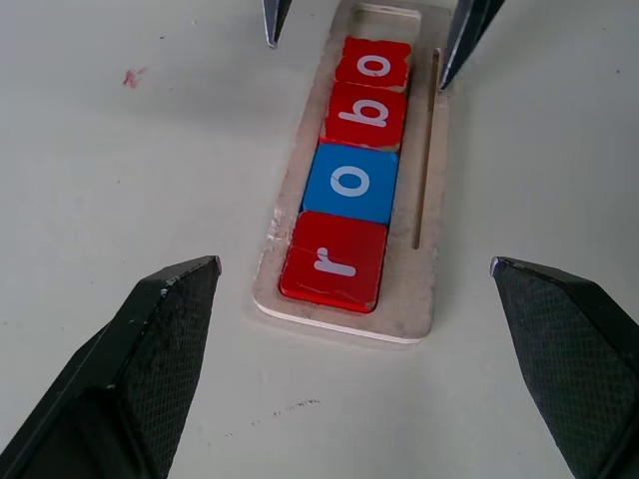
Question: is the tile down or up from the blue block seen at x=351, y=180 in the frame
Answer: down

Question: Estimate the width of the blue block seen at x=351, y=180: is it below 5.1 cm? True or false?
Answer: true

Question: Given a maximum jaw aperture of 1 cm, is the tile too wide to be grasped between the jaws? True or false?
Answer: true

